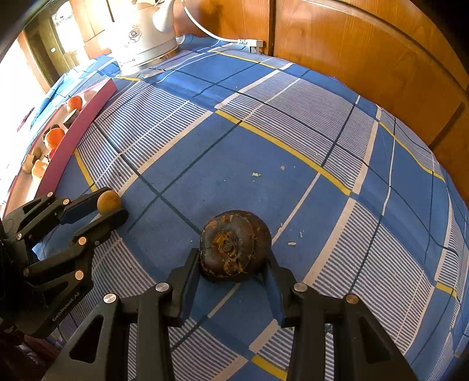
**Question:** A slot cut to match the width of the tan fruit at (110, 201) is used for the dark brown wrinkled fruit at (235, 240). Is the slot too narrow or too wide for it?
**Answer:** too narrow

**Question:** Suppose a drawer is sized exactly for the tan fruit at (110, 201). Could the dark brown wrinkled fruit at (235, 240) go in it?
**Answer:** no

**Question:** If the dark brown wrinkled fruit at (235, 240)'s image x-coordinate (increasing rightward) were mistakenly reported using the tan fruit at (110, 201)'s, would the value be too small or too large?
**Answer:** too small

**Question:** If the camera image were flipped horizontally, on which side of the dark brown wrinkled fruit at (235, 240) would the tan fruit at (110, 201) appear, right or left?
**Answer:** right

